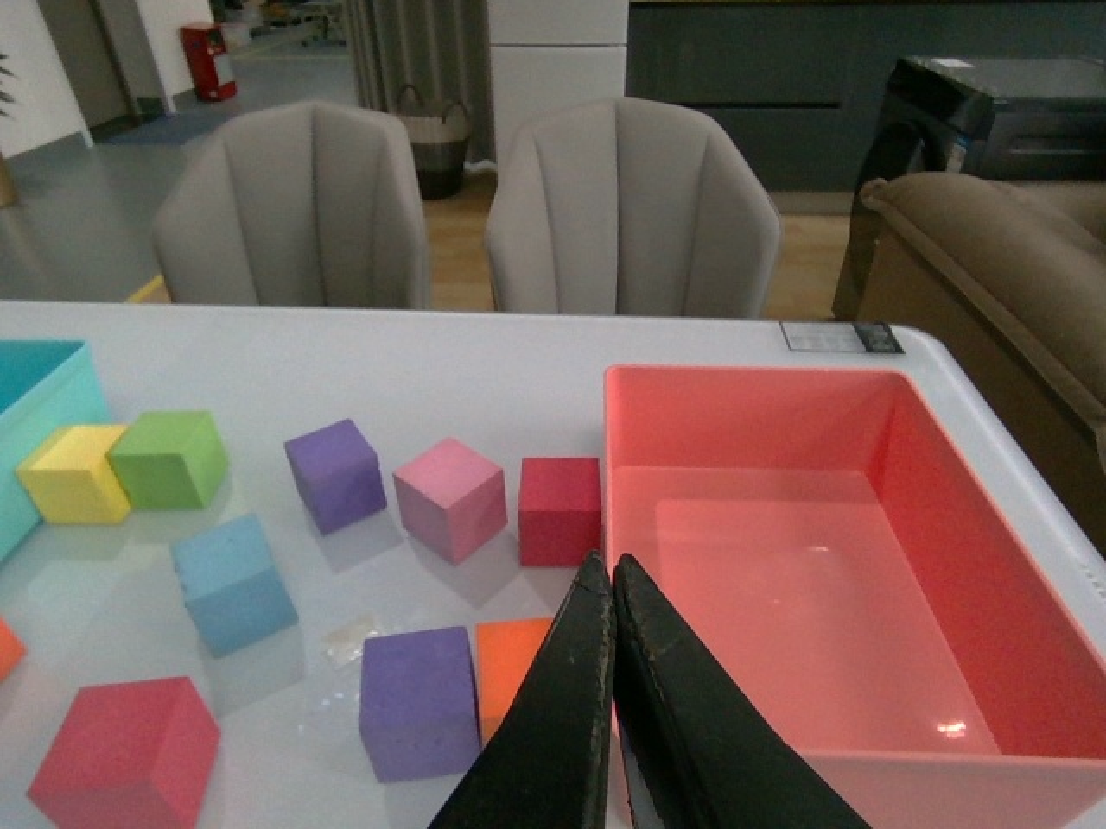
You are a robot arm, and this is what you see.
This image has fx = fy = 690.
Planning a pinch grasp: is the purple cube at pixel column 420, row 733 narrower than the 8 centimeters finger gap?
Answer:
Yes.
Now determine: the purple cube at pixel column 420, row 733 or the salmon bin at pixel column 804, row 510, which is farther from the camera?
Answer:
salmon bin
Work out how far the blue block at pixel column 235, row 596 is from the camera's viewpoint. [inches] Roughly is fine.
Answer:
18
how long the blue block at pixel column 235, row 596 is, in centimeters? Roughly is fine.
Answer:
8
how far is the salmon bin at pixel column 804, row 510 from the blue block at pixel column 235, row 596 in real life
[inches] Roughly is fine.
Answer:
17
